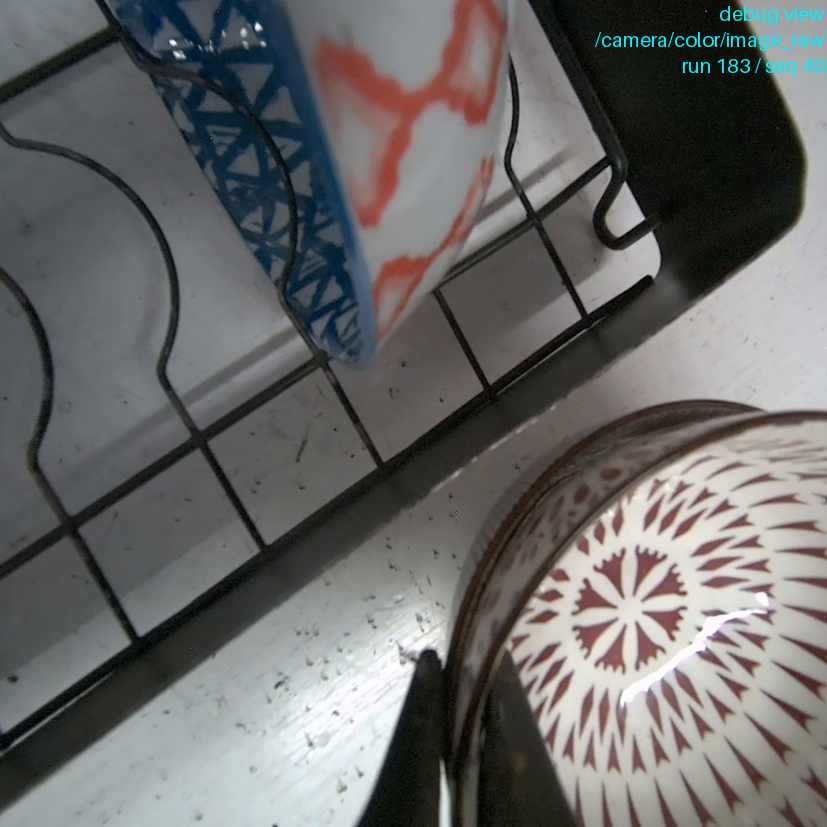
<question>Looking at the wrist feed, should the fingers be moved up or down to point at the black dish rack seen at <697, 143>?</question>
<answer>up</answer>
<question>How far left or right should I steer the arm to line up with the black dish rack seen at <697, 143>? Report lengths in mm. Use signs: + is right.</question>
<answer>+59</answer>
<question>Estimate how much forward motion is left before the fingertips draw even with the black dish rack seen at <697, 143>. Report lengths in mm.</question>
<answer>67</answer>
